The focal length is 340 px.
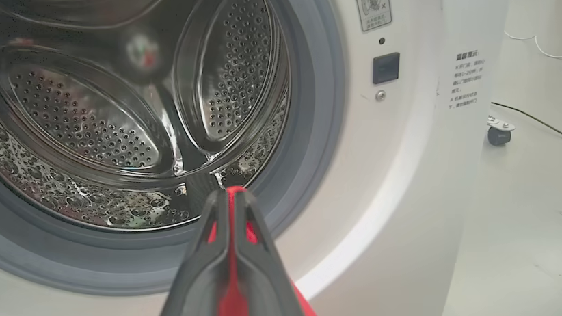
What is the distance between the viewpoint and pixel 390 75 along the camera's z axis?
27.0 centimetres

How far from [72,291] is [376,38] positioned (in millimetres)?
317

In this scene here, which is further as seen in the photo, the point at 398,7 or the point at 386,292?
the point at 386,292

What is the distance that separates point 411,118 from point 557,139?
934 mm

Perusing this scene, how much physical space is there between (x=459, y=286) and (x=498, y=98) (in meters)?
0.841

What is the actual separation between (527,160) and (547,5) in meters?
1.800

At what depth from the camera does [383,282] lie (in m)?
0.366

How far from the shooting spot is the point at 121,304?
0.944ft

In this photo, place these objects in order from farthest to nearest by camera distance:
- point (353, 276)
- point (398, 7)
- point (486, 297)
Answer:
point (486, 297) > point (353, 276) > point (398, 7)

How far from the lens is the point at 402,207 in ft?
1.045

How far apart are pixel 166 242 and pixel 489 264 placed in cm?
60.2

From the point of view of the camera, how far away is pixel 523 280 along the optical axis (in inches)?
24.80

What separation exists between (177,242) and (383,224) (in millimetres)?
194

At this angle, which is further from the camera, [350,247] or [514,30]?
[514,30]

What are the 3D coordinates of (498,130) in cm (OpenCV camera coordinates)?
(57.8, -7.1, 98.5)

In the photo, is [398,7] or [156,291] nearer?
[398,7]

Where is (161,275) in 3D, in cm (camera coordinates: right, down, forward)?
(-10.7, 10.8, 29.0)

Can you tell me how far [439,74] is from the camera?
0.266 metres

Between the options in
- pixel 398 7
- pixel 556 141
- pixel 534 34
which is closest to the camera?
pixel 398 7

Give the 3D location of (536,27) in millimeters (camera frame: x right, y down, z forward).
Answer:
(1271, -652, 1810)

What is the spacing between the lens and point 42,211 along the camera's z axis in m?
0.279

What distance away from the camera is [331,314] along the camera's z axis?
364 mm

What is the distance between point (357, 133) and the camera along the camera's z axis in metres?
0.287
